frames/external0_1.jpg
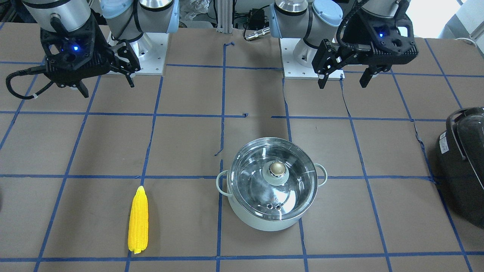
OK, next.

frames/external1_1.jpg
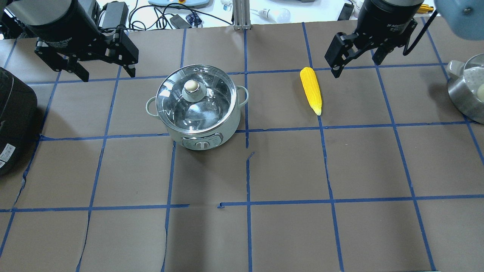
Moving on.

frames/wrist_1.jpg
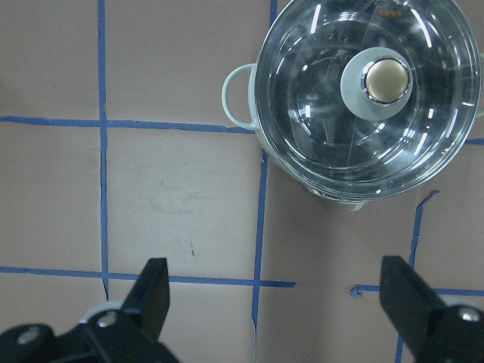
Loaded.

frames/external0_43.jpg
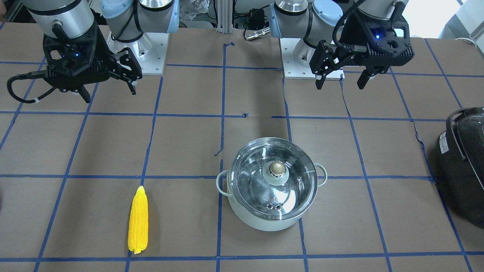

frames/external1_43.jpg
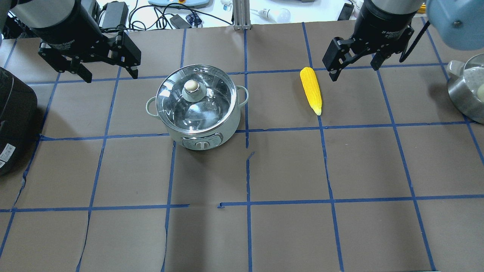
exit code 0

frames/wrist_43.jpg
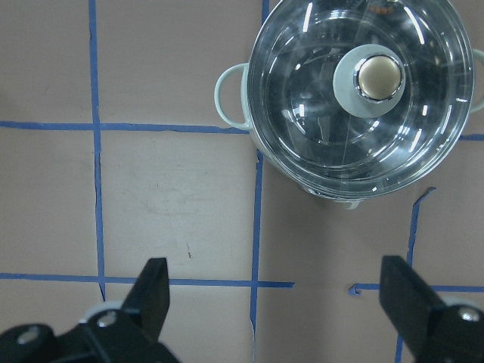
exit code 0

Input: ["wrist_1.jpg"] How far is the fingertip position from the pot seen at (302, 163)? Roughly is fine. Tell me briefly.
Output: The pot seen at (302, 163) is 261 mm away.
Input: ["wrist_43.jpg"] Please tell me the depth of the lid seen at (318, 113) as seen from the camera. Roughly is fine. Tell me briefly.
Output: Roughly 454 mm.
